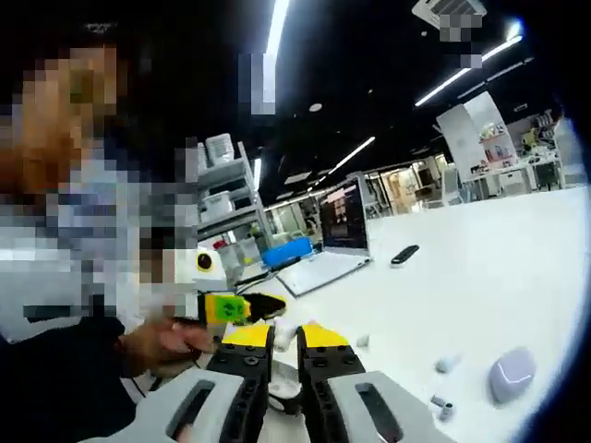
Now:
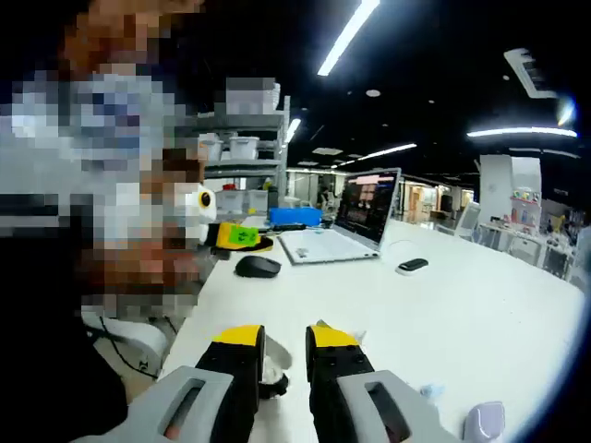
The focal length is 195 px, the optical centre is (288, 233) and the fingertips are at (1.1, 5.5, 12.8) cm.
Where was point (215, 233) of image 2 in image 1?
[203, 309]
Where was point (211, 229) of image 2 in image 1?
[199, 303]
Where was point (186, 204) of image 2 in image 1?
[184, 272]
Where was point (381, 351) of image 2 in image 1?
[388, 348]
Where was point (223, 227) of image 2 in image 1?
[208, 301]
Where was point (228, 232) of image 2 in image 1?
[213, 306]
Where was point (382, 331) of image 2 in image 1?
[388, 330]
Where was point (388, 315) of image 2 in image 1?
[389, 312]
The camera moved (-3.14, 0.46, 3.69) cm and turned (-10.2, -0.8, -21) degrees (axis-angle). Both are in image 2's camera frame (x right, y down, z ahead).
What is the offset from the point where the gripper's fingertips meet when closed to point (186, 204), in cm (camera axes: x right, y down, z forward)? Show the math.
In image 1: (184, 272)
Lens distortion: too large to triangulate
Estimated depth ~ 22.2 cm
Right of the camera ~ -12.9 cm
Down from the camera ~ -3.7 cm
From the fingertips = (right, down, depth) - fingertips = (-12.9, -3.7, 22.2) - (1.1, 5.5, 12.8) = (-14.0, -9.2, 9.4) cm
Between the fingers? no
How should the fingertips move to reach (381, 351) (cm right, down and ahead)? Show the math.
In image 1: (388, 348)
Lens distortion: too large to triangulate
Estimated depth ~ 18.2 cm
Right of the camera ~ 11.2 cm
Down from the camera ~ 14.1 cm
From the fingertips = (right, down, depth) - fingertips = (11.2, 14.1, 18.2) - (1.1, 5.5, 12.8) = (10.1, 8.6, 5.4) cm
Between the fingers? no
